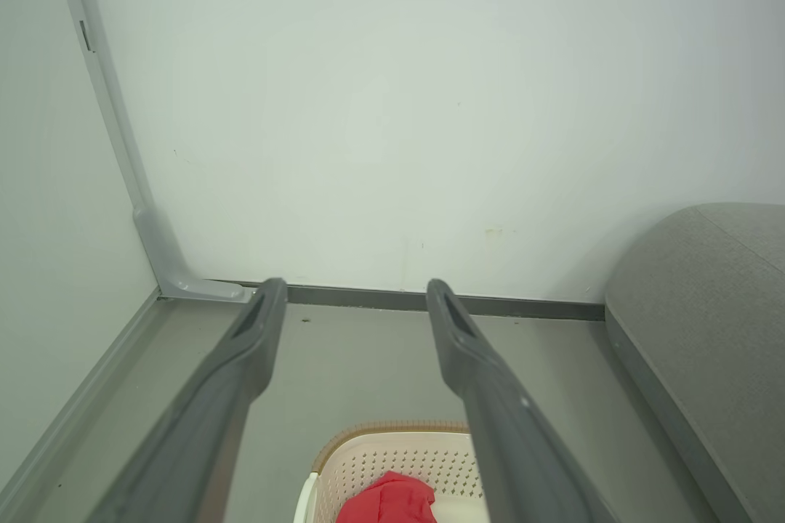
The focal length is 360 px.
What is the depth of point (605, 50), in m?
0.487
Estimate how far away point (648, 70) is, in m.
0.497
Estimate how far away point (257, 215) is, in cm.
67.9
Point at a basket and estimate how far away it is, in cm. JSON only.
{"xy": [421, 449], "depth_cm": 46.5}
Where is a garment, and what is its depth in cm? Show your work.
Pixel: (396, 500)
Edge pixels: (353, 497), (434, 497)
Size in the image = 434 - 353 = 81 px
Real size ~ 11.3 cm
Distance = focal length * real size / size in the image = 360 * 11.3 / 81 = 50.2 cm
